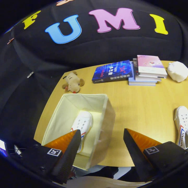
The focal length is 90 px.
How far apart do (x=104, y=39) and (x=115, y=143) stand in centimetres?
81.2

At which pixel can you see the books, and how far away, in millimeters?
(130,71), 450 millimeters

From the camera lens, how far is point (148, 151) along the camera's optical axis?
0.06 meters

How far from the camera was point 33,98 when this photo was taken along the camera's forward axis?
854mm

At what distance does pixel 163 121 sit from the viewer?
0.26 m

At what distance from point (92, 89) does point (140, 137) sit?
47.8 centimetres

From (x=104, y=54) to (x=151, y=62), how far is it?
427mm

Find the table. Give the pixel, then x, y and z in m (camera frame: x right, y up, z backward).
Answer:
(142, 109), at (0.222, -0.083, -0.346)

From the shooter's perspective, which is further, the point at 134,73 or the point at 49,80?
the point at 49,80

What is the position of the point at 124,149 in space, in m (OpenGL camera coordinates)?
(0.113, -0.247, -0.249)

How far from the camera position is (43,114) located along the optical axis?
23.09 inches

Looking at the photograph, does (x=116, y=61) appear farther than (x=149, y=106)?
Yes

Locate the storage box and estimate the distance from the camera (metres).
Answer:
[104, 125], 0.224 metres

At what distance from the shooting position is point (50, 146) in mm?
81

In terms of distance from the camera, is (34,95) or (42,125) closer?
(42,125)

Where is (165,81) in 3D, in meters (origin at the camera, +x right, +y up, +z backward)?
(0.444, 0.095, -0.397)

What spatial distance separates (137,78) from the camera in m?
0.43

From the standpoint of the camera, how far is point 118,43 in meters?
0.59

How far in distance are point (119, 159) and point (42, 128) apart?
1.723 ft

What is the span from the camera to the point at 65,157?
0.202 ft
